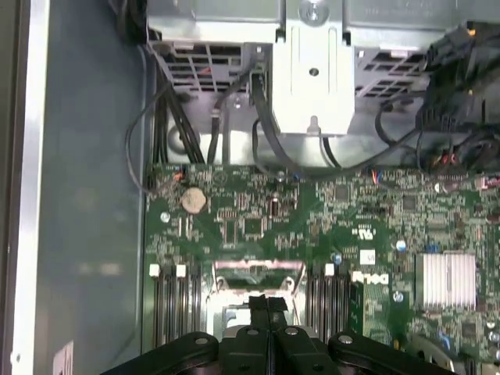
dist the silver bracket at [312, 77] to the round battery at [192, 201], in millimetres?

133 mm.

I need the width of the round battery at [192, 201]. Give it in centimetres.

2.0 cm.

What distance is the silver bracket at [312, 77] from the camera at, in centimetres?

18.1 cm.

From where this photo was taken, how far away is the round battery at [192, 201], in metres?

0.253 m.

